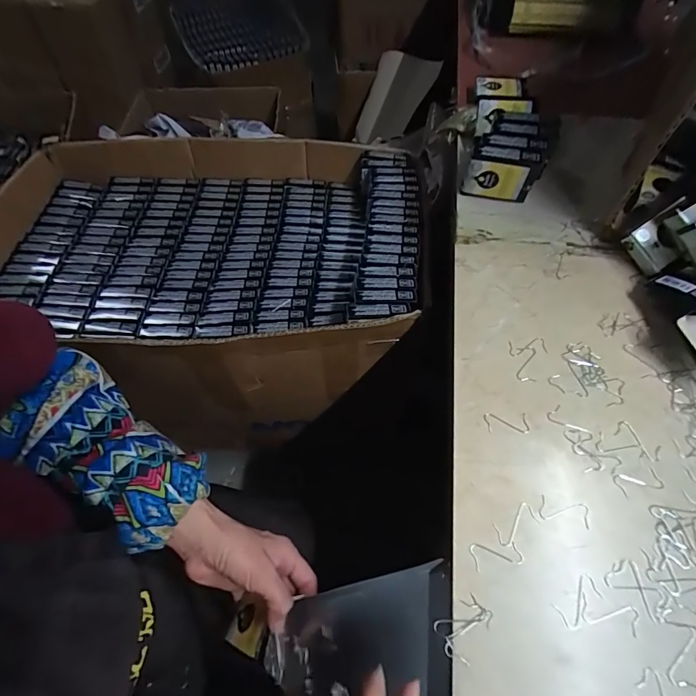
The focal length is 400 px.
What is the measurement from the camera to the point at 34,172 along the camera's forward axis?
23.92 inches

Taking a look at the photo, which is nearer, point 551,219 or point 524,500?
point 524,500

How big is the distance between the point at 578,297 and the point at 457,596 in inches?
11.61

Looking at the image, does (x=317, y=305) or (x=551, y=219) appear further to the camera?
(x=317, y=305)

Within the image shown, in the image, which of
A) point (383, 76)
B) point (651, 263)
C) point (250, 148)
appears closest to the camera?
point (651, 263)

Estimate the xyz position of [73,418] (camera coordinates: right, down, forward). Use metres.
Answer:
(-0.224, 0.058, 0.324)

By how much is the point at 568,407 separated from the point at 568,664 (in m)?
0.178

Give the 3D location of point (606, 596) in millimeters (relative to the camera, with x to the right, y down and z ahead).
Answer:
(173, 167, 266)

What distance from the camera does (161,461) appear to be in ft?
1.077

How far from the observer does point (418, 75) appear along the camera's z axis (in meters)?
0.957

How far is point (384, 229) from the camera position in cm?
54.1

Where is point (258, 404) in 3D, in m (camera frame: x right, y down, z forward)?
(-0.131, 0.084, 0.584)

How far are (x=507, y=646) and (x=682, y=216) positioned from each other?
39.0 cm

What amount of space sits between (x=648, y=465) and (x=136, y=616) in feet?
1.323

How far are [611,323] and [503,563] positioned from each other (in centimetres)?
24.5

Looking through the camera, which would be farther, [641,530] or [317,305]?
[317,305]

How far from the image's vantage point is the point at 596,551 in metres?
0.280

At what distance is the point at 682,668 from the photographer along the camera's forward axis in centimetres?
24.6

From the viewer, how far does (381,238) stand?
52.9 cm

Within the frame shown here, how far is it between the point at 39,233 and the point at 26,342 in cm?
42.4

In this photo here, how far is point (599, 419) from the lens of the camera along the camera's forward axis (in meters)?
0.329

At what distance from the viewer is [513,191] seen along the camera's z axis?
449 millimetres

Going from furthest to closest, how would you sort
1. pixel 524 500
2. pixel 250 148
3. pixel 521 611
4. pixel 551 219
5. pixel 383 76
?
pixel 383 76 > pixel 250 148 > pixel 551 219 > pixel 524 500 > pixel 521 611
